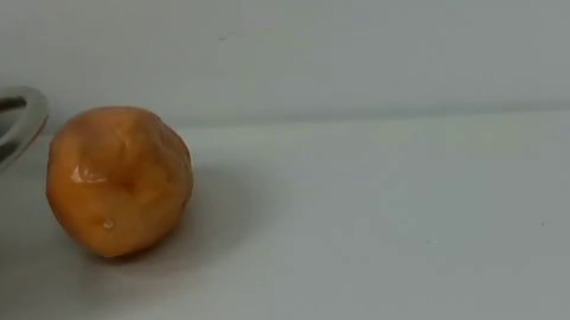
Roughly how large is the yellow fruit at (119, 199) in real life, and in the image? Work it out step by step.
Real size ≈ 6.5 cm
Edge pixels: (119, 107), (119, 255)
Size in the image = 255 - 107 = 148 px
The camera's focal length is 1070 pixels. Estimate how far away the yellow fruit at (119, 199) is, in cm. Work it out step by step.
Distance = focal length · real size / size in the image = 1070 · 6.5 / 148 = 47.0 cm
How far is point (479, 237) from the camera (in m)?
0.48
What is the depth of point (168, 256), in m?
0.48
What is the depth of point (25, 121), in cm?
43.1
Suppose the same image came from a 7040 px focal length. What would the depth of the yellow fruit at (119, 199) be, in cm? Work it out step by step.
Distance = focal length · real size / size in the image = 7040 · 6.5 / 148 = 309.2 cm
